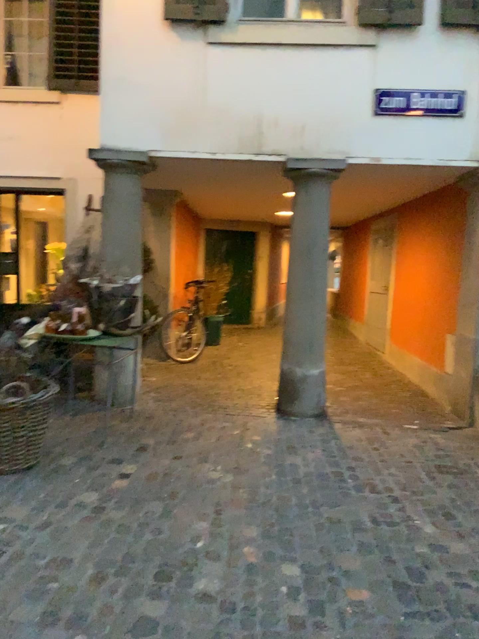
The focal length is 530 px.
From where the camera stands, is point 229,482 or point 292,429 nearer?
point 229,482

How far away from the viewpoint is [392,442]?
13.6ft

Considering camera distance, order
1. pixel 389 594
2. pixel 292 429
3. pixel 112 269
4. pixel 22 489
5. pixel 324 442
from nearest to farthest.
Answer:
1. pixel 389 594
2. pixel 22 489
3. pixel 324 442
4. pixel 292 429
5. pixel 112 269

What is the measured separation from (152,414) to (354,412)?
1863 millimetres

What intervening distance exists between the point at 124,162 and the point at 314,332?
227cm

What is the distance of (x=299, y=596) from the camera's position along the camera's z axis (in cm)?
214

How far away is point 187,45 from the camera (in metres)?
4.46

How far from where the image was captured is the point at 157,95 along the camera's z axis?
14.8ft

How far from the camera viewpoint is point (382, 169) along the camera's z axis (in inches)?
183

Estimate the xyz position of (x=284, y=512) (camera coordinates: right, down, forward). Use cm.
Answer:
(25, 109, 288)

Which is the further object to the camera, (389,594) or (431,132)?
(431,132)

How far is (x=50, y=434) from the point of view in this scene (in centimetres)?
365

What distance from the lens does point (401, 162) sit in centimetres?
452

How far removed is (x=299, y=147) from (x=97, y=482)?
3.09 m

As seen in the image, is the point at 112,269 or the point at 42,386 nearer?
the point at 42,386

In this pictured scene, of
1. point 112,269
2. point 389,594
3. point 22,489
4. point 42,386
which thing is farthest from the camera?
point 112,269

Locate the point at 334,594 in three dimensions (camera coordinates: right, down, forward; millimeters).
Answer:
(395, 1160, 2178)

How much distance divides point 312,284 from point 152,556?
283cm

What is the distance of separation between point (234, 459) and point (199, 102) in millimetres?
2942

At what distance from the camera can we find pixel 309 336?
15.5 feet

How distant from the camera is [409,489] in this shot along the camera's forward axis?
3277 millimetres

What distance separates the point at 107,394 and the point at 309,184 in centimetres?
255

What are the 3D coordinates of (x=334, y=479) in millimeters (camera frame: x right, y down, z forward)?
(607, 1056, 3348)
